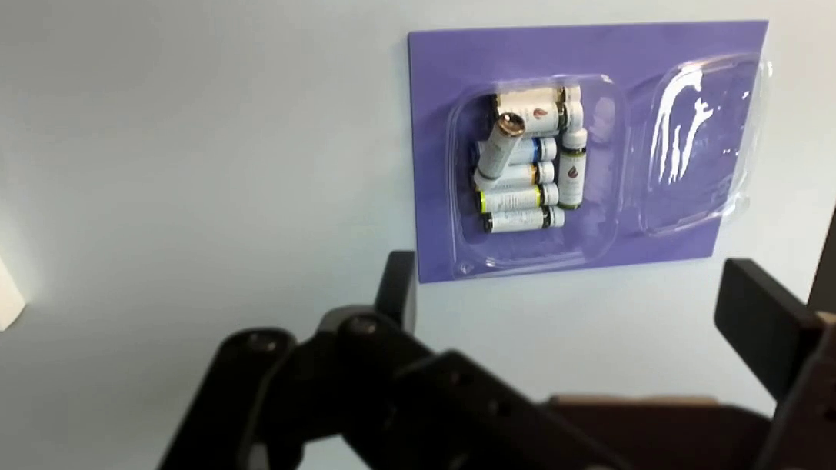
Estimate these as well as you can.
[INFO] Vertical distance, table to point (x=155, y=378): 0 mm
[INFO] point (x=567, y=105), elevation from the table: 39 mm
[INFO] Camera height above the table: 482 mm
